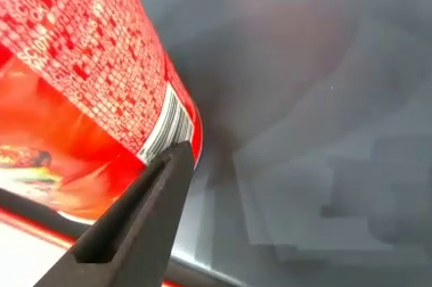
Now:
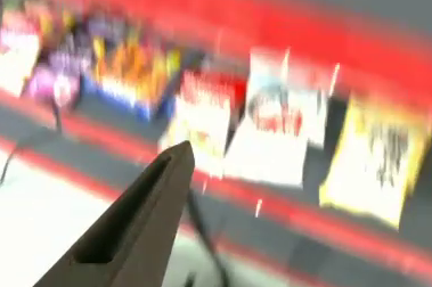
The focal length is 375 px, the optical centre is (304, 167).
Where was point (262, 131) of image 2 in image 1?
hidden
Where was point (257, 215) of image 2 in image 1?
hidden
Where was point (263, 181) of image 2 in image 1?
hidden
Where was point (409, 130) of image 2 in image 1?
hidden
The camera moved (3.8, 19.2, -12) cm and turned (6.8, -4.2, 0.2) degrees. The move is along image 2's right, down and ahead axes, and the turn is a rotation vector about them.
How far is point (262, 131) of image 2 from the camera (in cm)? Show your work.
Same point in image 1: hidden, so can't triangulate
Depth ≈ 63.8 cm
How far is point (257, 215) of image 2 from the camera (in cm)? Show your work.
Same point in image 1: hidden, so can't triangulate
Depth ≈ 102.5 cm
